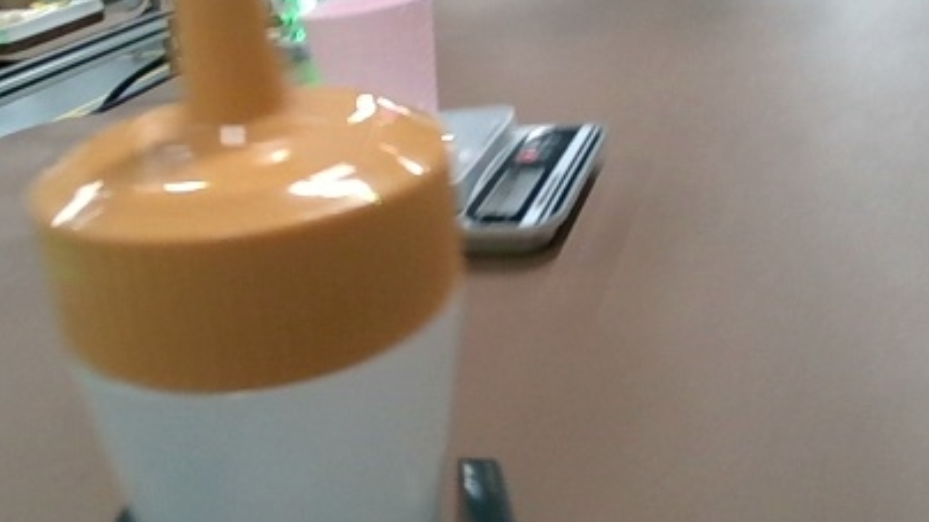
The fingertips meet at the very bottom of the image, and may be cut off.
gap fingertips the pink cup @ (371, 40): 33 centimeters
EE-frame delta to the orange cap @ (254, 235): 0 centimeters left / 6 centimeters up / 7 centimeters back
